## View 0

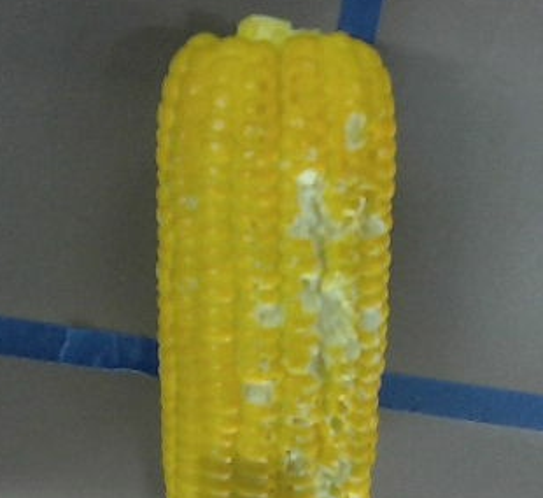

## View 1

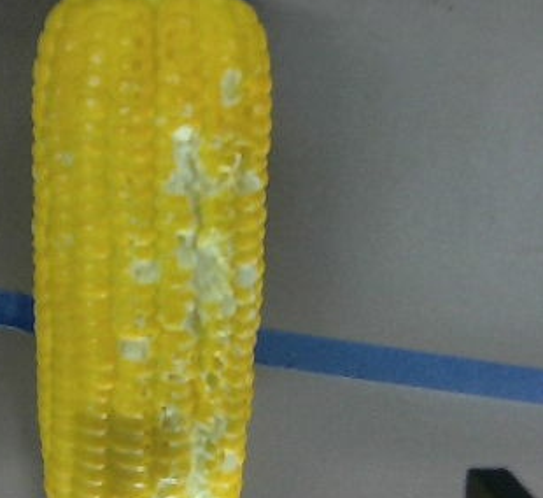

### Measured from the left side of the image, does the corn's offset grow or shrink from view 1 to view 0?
grow

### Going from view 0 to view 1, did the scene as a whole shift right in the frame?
no

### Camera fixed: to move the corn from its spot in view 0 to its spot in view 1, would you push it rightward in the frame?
no

